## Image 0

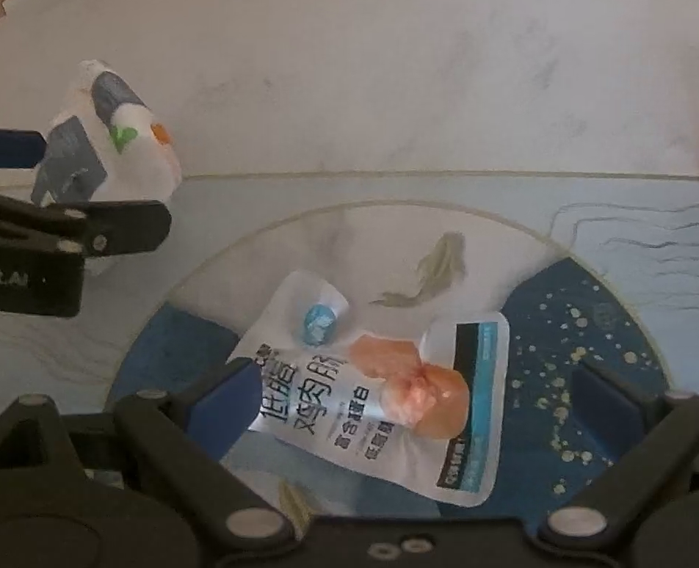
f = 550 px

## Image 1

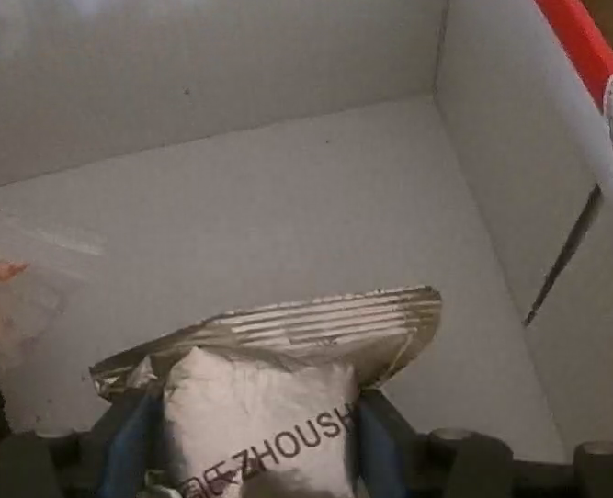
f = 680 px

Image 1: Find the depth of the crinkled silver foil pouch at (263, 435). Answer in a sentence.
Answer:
The crinkled silver foil pouch at (263, 435) has a depth from the camera of 13.0 cm.
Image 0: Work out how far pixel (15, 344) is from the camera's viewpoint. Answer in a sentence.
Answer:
Seen from the camera, pixel (15, 344) lies at a depth of 25.5 cm.
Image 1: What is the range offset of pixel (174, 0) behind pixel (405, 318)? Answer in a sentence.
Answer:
The difference in camera distance, pixel (174, 0) minus pixel (405, 318), is 4.4 cm.
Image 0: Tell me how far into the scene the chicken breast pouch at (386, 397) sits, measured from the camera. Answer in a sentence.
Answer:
Along the camera's viewing axis, the chicken breast pouch at (386, 397) is 19.7 cm out.
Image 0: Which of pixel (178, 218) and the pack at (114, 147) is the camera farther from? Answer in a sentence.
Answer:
Looking at pixel (178, 218) and the pack at (114, 147), the one further back is pixel (178, 218).
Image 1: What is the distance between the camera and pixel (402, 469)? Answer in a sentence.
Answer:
The distance between the lens and pixel (402, 469) is 10.1 cm.
